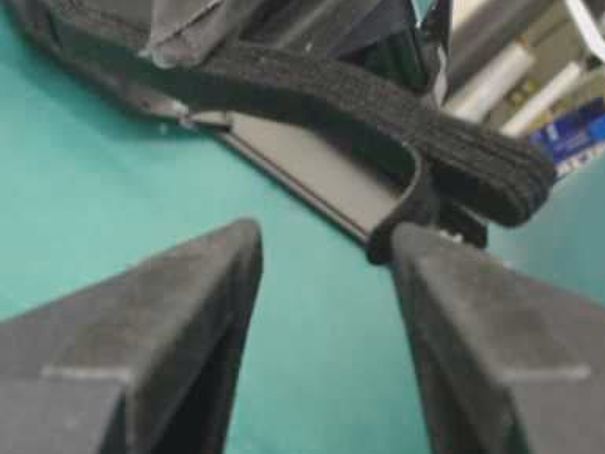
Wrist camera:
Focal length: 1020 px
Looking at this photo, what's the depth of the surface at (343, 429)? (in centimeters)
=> 60.6
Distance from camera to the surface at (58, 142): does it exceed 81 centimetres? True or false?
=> False.
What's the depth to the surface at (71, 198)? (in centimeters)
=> 58.9
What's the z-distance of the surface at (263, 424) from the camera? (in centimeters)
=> 55.9
